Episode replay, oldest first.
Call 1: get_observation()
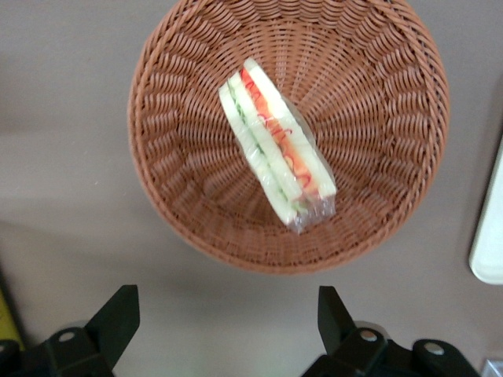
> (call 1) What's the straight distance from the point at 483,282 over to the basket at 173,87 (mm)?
It comes to 442 mm.
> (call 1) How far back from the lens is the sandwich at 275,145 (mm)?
Depth: 240 mm.
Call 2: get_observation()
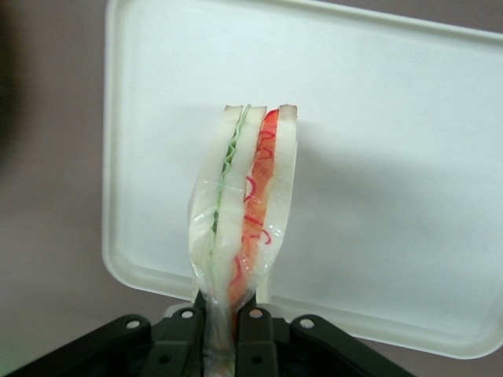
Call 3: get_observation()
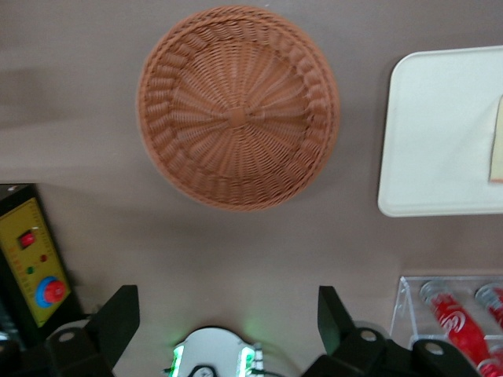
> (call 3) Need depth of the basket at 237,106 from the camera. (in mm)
I'd estimate 475 mm.
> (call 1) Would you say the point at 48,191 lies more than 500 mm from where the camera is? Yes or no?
no
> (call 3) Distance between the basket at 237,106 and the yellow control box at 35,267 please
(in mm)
Looks like 479 mm.
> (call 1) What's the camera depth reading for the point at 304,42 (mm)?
Roughly 287 mm from the viewpoint.
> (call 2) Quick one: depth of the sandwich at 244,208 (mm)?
It's about 138 mm away.
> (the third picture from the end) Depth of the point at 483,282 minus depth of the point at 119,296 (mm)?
About 256 mm.
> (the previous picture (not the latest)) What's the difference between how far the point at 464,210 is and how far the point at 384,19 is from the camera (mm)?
The point at 464,210 sits 38 mm further back.
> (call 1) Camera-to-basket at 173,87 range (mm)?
Close to 299 mm.
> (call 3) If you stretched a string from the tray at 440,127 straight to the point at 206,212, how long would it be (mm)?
Just about 418 mm.
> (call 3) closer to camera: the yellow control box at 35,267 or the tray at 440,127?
The closer one is the tray.
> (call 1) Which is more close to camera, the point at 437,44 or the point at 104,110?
The point at 437,44 is the nearer one.
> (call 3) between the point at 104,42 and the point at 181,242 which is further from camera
The point at 181,242 is the farther one.
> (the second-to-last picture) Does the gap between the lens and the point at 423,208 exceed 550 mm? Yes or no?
no
